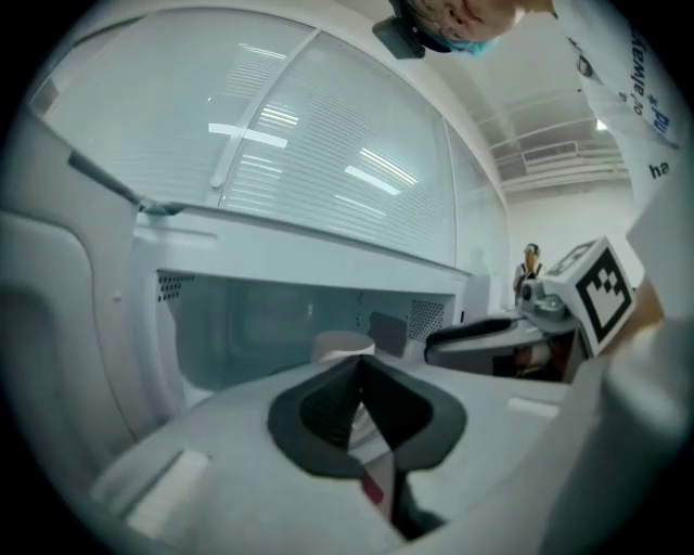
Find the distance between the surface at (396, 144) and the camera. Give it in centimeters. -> about 69.8 centimeters
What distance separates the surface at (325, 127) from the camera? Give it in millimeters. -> about 491 millimeters
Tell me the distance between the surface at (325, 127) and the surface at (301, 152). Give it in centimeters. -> about 18.1 centimeters
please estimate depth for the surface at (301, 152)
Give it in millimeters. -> about 448 millimeters
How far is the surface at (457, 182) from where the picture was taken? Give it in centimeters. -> about 106.6 centimeters
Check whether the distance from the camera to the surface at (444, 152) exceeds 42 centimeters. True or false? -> true
